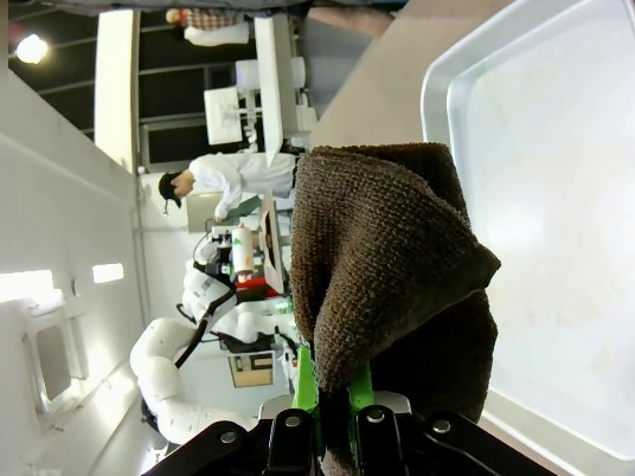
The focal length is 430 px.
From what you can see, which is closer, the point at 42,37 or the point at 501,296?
the point at 501,296

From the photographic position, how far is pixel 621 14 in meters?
0.199

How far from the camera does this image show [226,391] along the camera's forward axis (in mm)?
5572

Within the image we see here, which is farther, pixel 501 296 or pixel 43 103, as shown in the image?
pixel 43 103

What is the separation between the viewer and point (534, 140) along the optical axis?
0.316m

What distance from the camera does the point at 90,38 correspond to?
5.552m

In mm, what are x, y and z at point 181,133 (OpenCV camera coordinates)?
(-2060, -1594, 6247)

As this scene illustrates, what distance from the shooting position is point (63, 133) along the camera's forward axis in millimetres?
3415

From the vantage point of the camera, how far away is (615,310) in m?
0.244

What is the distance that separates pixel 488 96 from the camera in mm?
371

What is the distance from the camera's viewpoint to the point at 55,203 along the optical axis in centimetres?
318.4

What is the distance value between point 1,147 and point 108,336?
7.971 feet

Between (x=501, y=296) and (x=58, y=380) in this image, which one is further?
(x=58, y=380)

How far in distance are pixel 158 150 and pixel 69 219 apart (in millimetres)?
2934

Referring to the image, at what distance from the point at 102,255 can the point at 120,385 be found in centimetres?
141.8

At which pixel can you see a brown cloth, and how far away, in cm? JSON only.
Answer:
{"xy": [395, 244], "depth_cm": 12.6}

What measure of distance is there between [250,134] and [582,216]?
4774 millimetres

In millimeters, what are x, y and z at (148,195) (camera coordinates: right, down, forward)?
(-2470, -617, 6006)
